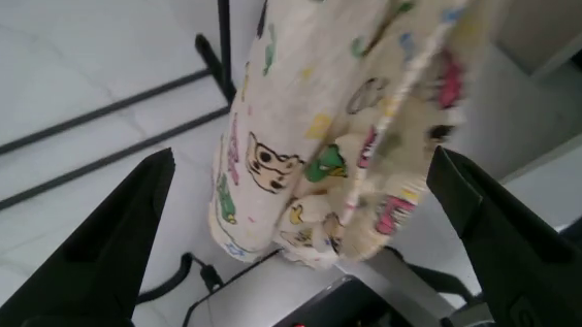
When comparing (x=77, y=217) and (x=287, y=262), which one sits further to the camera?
(x=77, y=217)

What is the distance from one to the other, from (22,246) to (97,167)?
0.761 ft

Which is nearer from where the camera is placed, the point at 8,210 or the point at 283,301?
the point at 283,301

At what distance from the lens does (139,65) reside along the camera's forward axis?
3.139ft

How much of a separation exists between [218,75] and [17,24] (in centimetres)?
63.0

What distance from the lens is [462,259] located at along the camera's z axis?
0.870 m

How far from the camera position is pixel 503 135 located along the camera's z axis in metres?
1.045

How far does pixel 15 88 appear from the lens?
86.6 centimetres

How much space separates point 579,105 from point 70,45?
5.299ft

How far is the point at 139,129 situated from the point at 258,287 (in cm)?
57.7

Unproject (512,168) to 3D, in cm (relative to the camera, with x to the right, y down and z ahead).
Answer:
(64.7, 1.6, 100.0)

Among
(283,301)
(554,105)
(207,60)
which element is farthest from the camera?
(554,105)

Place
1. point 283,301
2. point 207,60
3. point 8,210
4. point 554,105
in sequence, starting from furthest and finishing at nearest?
1. point 554,105
2. point 207,60
3. point 8,210
4. point 283,301

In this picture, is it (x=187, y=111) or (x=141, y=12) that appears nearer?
(x=187, y=111)

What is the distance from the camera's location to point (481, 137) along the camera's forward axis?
1.030m

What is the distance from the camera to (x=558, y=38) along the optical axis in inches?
41.47

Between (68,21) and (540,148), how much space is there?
4.890 feet

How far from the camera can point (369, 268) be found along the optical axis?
0.550m

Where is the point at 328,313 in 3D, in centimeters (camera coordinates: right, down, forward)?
(5.8, 23.0, 51.1)

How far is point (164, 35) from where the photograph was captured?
1019 millimetres

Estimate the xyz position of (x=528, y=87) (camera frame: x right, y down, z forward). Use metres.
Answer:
(0.786, -0.253, 1.134)

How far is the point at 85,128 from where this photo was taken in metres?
0.842

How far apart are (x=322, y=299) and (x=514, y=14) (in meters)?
1.145
